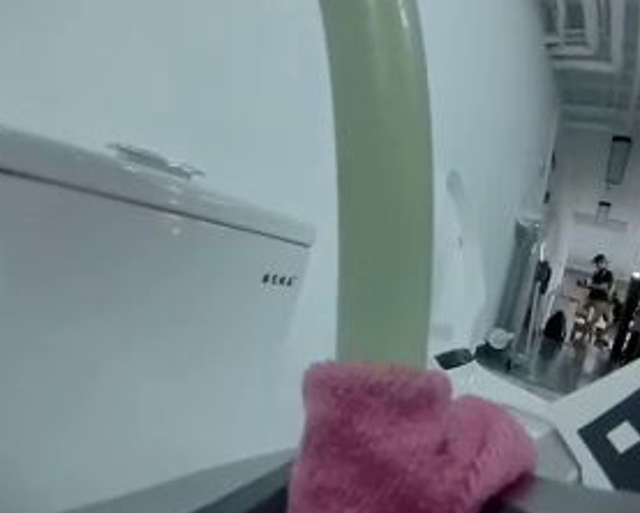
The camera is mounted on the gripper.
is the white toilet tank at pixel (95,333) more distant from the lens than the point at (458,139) No.
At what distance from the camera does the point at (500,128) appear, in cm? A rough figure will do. Roughly 148 cm.
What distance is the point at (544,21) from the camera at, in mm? Roughly 1881 mm.
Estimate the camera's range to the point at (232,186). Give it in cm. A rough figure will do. Roughly 54 cm.
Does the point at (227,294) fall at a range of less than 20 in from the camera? Yes.
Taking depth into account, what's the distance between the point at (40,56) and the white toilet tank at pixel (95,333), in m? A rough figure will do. Roughly 0.33 m.
